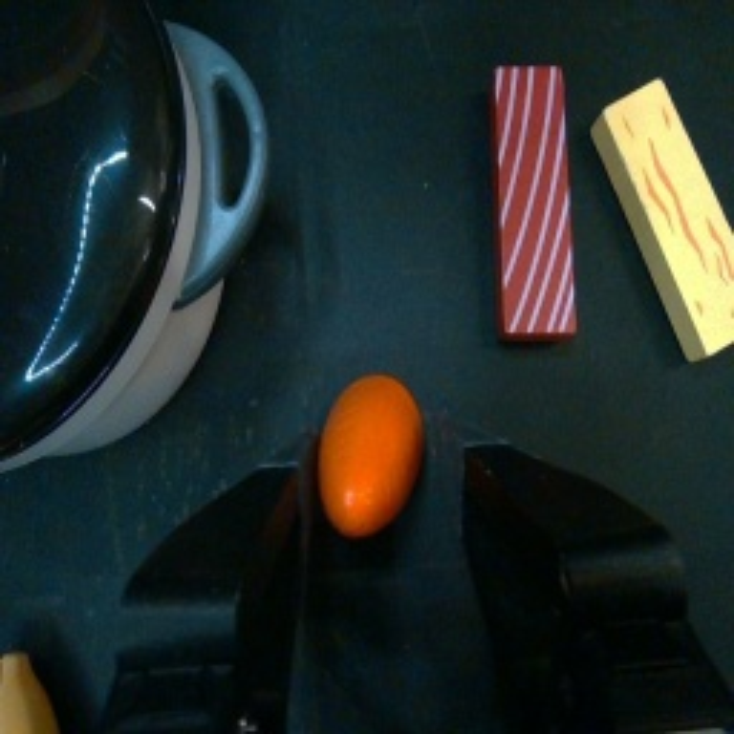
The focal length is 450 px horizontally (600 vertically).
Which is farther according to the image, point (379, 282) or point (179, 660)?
point (379, 282)

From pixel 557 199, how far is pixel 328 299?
85mm

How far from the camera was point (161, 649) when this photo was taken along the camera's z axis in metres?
0.073

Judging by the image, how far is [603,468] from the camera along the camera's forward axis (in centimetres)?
15.8

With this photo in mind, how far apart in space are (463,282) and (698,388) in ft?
0.292

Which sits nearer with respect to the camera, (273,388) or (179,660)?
(179,660)

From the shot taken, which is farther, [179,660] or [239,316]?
[239,316]

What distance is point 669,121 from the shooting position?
0.159 meters

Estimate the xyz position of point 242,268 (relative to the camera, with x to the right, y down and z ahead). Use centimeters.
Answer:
(-4.6, -2.8, 16.5)

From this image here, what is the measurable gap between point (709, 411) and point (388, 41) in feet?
0.516

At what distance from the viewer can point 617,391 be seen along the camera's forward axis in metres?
0.160

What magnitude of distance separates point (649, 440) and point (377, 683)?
0.115 meters

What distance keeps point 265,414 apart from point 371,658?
0.073 metres

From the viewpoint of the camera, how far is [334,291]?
0.164 m

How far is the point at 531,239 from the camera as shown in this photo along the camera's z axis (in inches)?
6.08

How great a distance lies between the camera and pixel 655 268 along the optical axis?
0.525 ft

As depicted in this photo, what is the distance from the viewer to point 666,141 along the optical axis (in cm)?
15.8

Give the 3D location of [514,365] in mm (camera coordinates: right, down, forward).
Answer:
(52, -1, 161)

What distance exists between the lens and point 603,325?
16.3 centimetres

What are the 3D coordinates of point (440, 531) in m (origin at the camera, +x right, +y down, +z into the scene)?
(0.025, 0.042, 0.156)

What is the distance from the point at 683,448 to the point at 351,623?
126 mm
